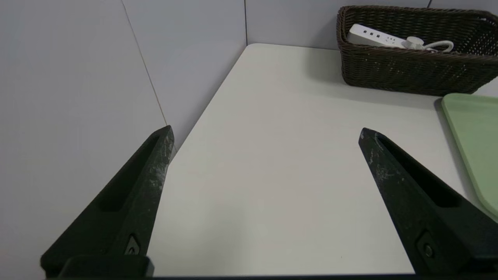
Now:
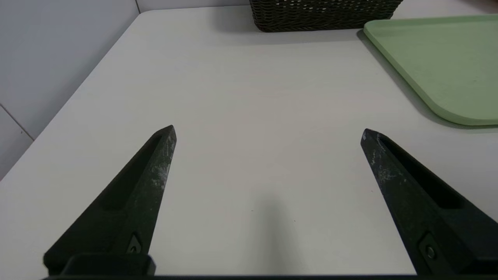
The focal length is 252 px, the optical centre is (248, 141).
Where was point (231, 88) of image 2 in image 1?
[312, 137]
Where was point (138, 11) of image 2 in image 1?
[246, 43]
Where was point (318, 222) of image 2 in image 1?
[355, 262]
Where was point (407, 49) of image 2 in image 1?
[480, 129]
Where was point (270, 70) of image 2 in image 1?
[346, 127]
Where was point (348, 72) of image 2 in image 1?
[413, 143]
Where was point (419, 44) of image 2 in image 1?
[495, 126]
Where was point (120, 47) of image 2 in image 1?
[231, 79]
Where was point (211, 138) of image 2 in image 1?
[292, 178]
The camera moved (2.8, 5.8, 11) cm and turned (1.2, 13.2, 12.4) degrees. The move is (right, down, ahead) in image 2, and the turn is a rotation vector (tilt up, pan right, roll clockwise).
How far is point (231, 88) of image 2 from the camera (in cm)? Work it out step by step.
Match in image 1: (312, 137)
Lens distortion: small
With the camera's turn undone = (312, 137) rotated by (-1.2, -13.2, -12.4) degrees = (251, 135)
Shift in y = 135 - 88 = 47 px
Pixels from centre = 135 - 141 = -6 px
Depth = (focal length * move down - pixels from centre * move ahead) / shift = (252 * 5.8 - (-6) * 11) / 47 = (1461.6 - (-66)) / 47 = 1527.6 / 47 = 32.5 cm
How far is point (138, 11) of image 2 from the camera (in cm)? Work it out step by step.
Match in image 1: (246, 43)
Lens distortion: small
With the camera's turn undone = (246, 43) rotated by (-1.2, -13.2, -12.4) degrees = (166, 55)
Shift in y = 55 - 11 = 44 px
Pixels from centre = 55 - 141 = -86 px
Depth = (focal length * move down - pixels from centre * move ahead) / shift = (252 * 5.8 - (-86) * 11) / 44 = (1461.6 - (-946)) / 44 = 2407.6 / 44 = 54.7 cm
